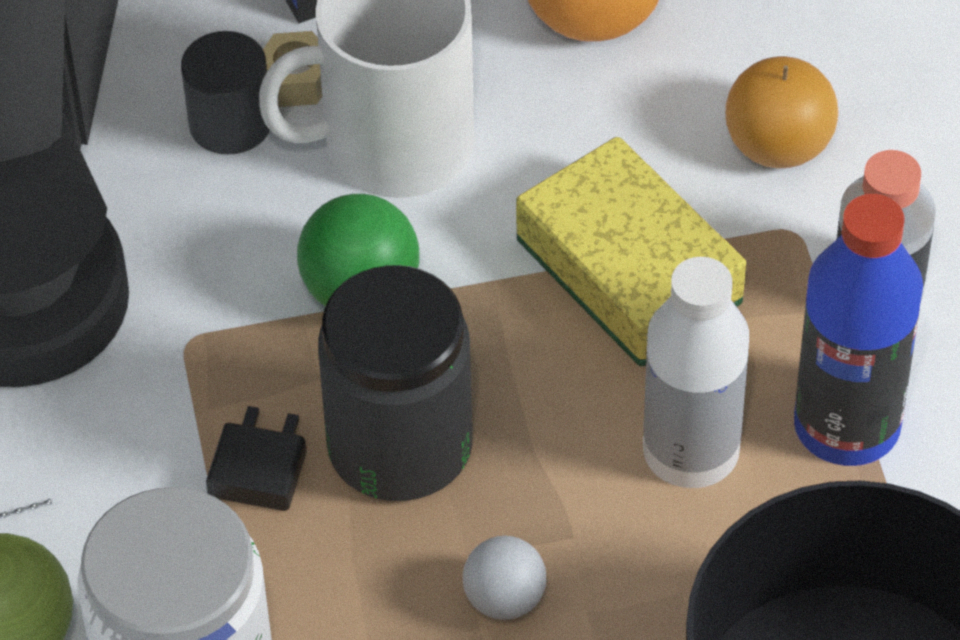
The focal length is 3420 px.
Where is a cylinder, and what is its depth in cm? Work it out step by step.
Pixel: (224, 91)
Endpoints: (222, 31), (227, 154)
Span in the image = √((227 − 222)² + (154 − 31)²) = 123 px
True span ≈ 7.0 cm
Depth = focal length × true span ÷ span in the image = 3420 × 7.0 ÷ 123 = 194.6 cm
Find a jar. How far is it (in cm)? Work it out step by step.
Pixel: (396, 383)
Endpoints: (321, 385), (470, 380)
Span in the image = √((470 − 321)² + (385 − 380)²) = 149 px
True span ≈ 7.6 cm
Depth = focal length × true span ÷ span in the image = 3420 × 7.6 ÷ 149 = 174.4 cm
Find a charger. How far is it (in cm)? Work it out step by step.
Pixel: (257, 463)
Endpoints: (216, 448), (302, 465)
Span in the image = √((302 − 216)² + (465 − 448)²) = 88 px
True span ≈ 4.7 cm
Depth = focal length × true span ÷ span in the image = 3420 × 4.7 ÷ 88 = 182.7 cm
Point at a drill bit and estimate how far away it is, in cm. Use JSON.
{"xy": [23, 509], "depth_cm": 180.2}
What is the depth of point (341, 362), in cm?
171.8
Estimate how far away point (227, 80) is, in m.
1.904
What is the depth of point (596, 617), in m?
1.761
